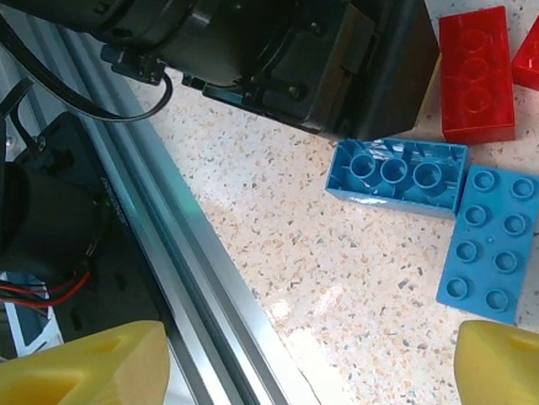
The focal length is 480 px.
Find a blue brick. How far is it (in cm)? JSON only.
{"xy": [486, 266], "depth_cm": 20.2}
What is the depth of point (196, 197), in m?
0.30
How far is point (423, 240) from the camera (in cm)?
23.5
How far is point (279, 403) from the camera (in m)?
0.24
